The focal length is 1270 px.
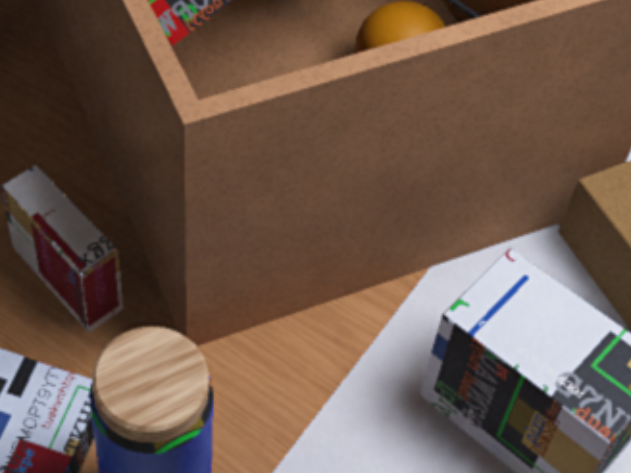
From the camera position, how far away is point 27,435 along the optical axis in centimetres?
71.9

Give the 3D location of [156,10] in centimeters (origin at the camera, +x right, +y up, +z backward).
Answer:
(-8.7, 12.5, -69.3)

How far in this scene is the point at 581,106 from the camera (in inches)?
29.82

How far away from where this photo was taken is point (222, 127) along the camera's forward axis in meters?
0.63

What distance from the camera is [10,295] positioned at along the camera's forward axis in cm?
80.3

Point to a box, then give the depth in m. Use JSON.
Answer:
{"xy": [64, 247], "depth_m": 0.745}

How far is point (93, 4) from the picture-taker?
0.74 metres

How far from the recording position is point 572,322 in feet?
2.35

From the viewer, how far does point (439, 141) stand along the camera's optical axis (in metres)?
0.72

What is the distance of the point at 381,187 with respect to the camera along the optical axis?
0.73 meters
